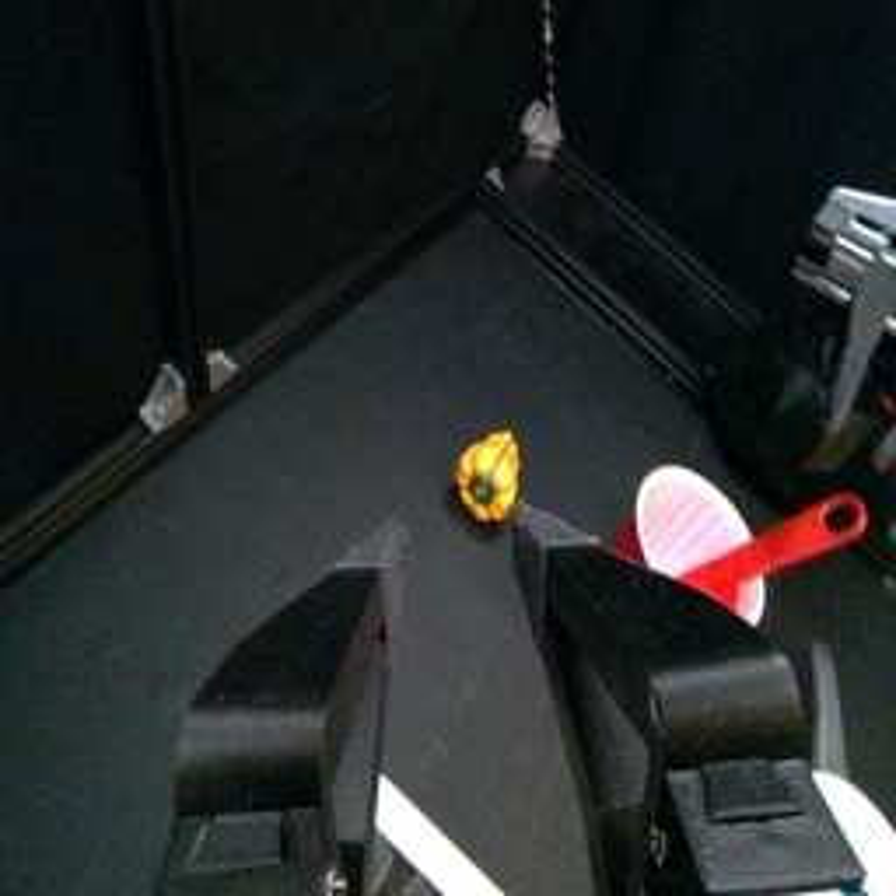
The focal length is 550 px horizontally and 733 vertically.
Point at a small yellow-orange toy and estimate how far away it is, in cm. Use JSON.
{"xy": [488, 474], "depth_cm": 45.6}
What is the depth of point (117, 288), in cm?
35.0
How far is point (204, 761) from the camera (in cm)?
6.9
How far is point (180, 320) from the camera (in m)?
0.389
